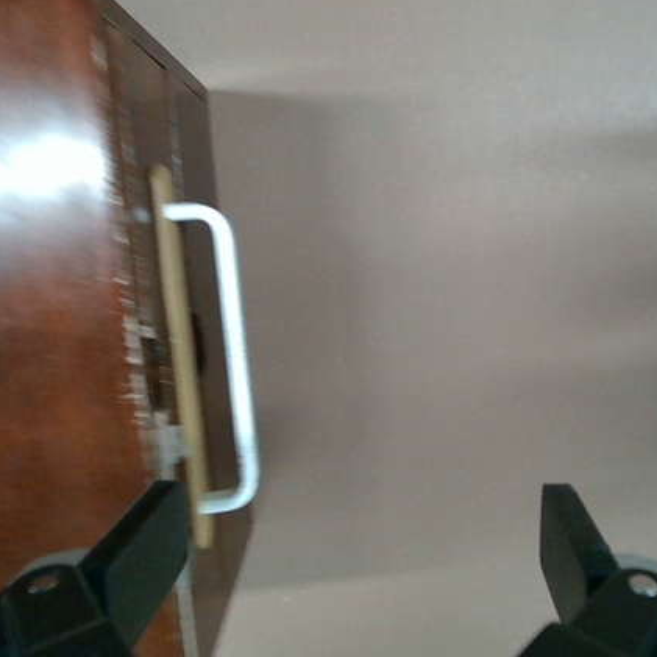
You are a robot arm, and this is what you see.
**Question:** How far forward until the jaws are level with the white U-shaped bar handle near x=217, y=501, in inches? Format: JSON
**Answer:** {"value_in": 6}

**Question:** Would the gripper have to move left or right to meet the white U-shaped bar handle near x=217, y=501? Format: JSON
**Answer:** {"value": "left"}

